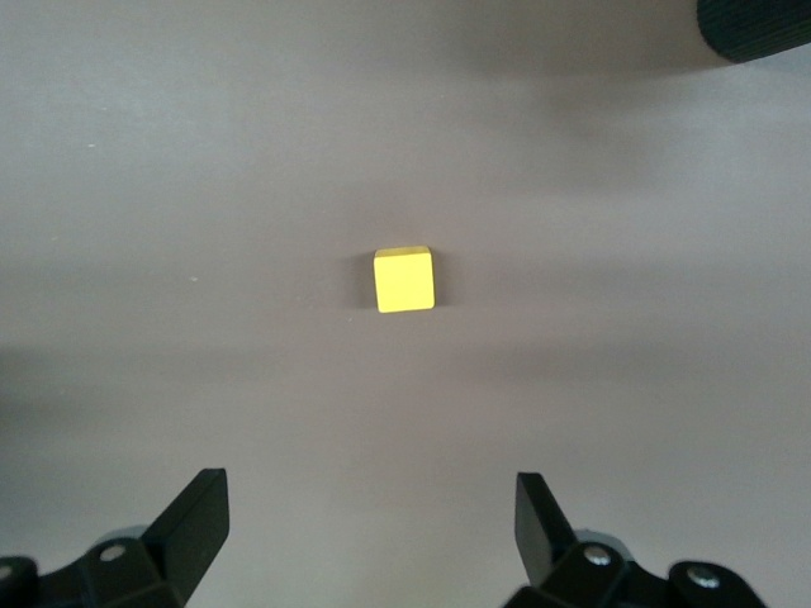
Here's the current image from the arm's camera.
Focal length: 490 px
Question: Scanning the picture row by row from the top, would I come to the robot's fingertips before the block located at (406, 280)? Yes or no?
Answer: no

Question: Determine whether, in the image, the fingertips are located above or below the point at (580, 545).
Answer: above

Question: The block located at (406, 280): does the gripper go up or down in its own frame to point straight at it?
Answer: up

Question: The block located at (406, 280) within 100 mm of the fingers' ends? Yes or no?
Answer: no

